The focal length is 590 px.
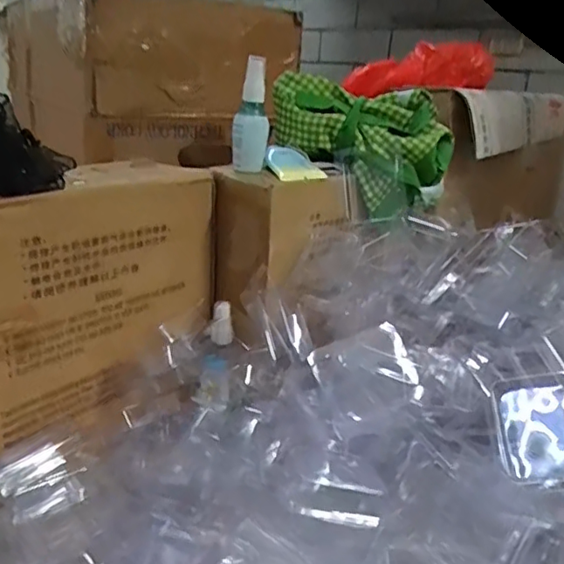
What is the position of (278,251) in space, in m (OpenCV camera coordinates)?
(-0.004, -0.032, 0.626)

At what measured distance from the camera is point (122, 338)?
23.11 inches

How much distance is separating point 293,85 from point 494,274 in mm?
326

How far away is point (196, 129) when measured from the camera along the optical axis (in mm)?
838

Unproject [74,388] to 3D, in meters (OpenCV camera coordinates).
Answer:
(-0.199, 0.102, 0.560)

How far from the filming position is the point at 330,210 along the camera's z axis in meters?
0.669

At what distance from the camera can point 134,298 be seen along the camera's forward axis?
0.586m

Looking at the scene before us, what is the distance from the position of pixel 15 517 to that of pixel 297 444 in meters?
0.243

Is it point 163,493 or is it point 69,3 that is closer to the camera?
point 163,493

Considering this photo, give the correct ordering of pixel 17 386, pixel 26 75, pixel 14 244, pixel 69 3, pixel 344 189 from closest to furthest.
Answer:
pixel 14 244 → pixel 17 386 → pixel 344 189 → pixel 69 3 → pixel 26 75

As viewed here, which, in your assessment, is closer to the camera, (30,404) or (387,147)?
(30,404)

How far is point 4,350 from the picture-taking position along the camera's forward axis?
49.1 centimetres

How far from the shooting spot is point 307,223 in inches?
25.49

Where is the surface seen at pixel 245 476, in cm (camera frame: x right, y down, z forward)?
(-3.1, 16.8, 50.6)

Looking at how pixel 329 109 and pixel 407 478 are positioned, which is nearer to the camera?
pixel 407 478

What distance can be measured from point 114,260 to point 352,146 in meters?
0.312

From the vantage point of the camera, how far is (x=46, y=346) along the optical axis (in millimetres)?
522

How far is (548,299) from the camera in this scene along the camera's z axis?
2.053ft

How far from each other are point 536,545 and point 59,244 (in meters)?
0.455

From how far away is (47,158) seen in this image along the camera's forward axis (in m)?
0.486

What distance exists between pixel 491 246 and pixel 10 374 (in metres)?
0.485

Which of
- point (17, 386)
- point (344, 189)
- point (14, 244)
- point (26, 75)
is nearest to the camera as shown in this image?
point (14, 244)

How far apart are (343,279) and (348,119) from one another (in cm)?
19.7
